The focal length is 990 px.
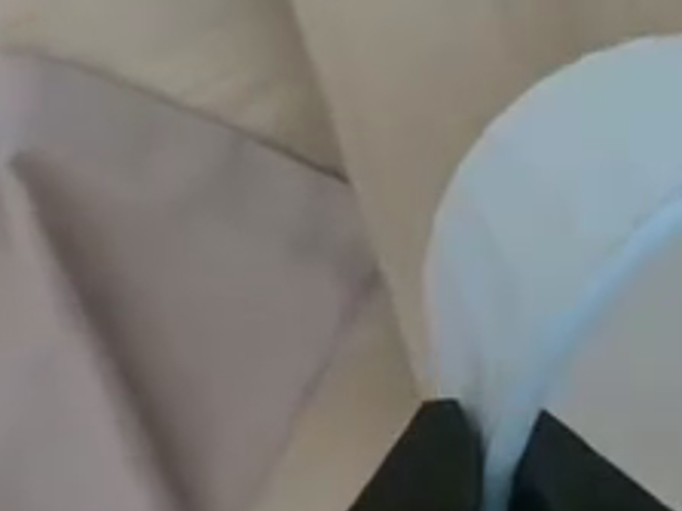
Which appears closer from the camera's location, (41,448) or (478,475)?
(478,475)

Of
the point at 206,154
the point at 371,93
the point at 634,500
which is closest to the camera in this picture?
the point at 634,500

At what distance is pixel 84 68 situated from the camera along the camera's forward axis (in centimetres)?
25.0

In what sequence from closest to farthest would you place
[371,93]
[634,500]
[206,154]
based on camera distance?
1. [634,500]
2. [371,93]
3. [206,154]

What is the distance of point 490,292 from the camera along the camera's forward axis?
10.7 cm

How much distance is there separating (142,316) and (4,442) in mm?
48

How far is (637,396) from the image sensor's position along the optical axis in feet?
0.48

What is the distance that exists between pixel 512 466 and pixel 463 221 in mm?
51

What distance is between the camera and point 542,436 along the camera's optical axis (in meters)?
0.09

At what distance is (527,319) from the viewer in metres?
0.09

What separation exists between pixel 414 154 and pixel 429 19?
2.9 cm

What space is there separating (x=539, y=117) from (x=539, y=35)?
0.286ft

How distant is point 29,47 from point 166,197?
0.161 feet

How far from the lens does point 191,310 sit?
0.870 ft

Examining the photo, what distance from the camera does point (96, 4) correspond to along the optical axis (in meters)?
0.25

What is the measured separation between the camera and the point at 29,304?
24.4 centimetres

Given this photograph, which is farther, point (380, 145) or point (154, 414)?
point (154, 414)

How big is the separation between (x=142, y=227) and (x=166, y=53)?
4.4 cm

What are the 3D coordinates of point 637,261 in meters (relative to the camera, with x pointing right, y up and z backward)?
(0.026, -0.001, -0.084)

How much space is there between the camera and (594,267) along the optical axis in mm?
86

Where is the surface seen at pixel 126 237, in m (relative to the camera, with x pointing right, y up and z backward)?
(-0.054, 0.005, -0.257)

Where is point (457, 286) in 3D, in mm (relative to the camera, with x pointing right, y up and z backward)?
(15, -4, -122)

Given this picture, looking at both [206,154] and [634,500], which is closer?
[634,500]
